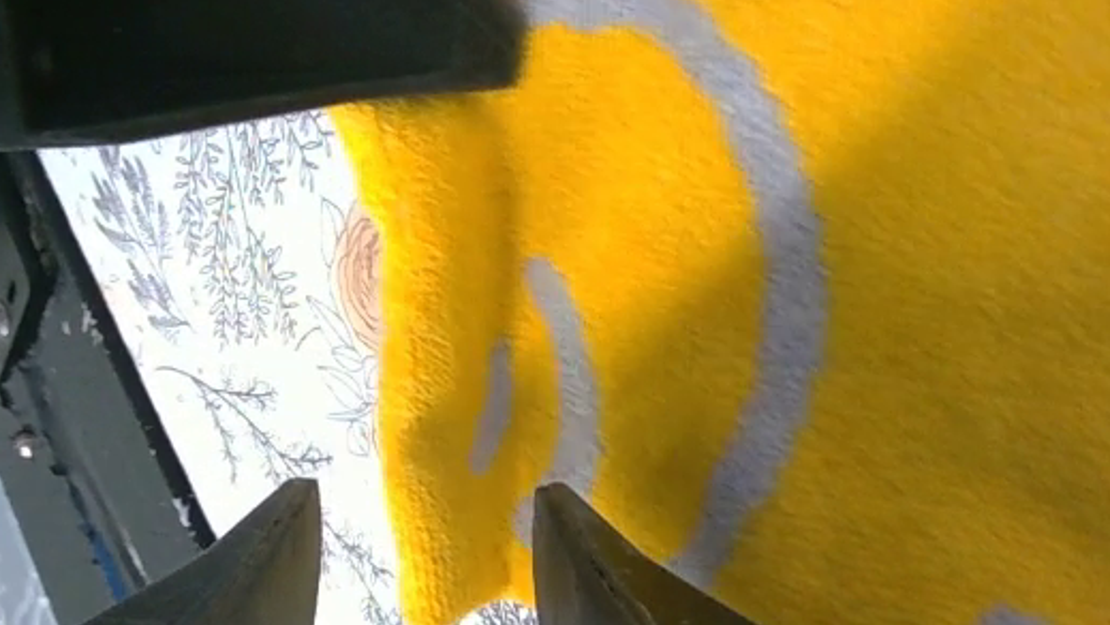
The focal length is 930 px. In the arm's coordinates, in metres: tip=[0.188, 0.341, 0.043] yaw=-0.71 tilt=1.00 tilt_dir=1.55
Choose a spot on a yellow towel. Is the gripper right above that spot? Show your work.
Yellow towel: pixel (858, 257)
Going straight down, the gripper lands at: (528, 466)
Offset right in the image ≈ 0.055 m
Offset up in the image ≈ 0.038 m
Image right, in the arm's axes = (cos(yaw), sin(yaw)) = (cos(-0.71), sin(-0.71)) = (0.758, -0.652)
Image up, in the arm's axes = (-sin(yaw), cos(yaw)) = (0.652, 0.758)
Move = offset right × image right + offset up × image up = 0.055 × (0.758, -0.652) + 0.038 × (0.652, 0.758) = (0.066, -0.007) m
New position = tip + move = (0.188, 0.341) + (0.066, -0.007) = (0.254, 0.334) m
Distance to move = √(0.066² + (-0.007)²) = 0.066 m
Lined up (within 0.02 m)? 0.066 ≥ 0.02, so no
